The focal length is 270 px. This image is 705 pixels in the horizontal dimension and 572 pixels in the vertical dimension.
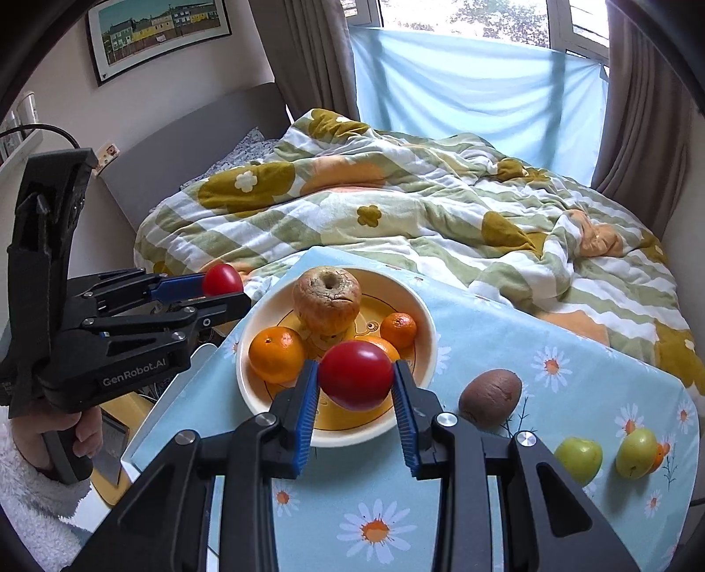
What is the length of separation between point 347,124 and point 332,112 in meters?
0.144

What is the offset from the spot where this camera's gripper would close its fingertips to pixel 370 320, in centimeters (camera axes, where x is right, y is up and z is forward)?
(1.8, 1.6, 16.5)

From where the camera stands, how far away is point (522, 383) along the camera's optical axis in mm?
226

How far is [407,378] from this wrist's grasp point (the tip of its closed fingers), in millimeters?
35

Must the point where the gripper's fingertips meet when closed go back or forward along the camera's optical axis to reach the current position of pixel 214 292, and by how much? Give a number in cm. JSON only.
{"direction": "forward", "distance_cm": 3.8}

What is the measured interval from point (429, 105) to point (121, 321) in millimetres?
1486

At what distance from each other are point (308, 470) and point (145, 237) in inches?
37.40

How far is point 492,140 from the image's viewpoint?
1.040 m

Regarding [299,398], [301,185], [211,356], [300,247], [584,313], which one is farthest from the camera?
[301,185]

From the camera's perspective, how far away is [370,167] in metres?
0.753

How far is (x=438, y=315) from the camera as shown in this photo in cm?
29.3

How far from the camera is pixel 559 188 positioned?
0.705 meters

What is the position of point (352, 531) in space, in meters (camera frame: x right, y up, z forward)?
(0.000, -0.195, 0.168)

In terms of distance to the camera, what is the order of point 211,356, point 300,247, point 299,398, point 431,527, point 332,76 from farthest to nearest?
point 332,76 > point 300,247 > point 211,356 > point 431,527 > point 299,398

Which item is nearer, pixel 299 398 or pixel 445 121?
pixel 299 398

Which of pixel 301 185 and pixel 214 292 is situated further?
pixel 301 185

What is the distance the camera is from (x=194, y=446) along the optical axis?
61 mm

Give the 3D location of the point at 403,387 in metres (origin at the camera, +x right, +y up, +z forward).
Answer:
(0.019, -0.032, 0.096)

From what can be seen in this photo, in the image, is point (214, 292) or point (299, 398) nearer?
point (299, 398)

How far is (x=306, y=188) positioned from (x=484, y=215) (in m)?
0.519

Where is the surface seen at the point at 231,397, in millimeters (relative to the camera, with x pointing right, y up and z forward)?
(-133, -105, 263)

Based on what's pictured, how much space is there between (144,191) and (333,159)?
0.793 meters

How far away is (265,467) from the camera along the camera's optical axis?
0.199ft

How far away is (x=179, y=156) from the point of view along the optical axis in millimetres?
878

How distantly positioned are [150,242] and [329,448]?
36.27 inches

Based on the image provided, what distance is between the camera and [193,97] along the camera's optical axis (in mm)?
828

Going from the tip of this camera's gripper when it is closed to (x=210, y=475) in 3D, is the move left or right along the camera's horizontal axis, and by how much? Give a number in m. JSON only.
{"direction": "left", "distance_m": 0.044}
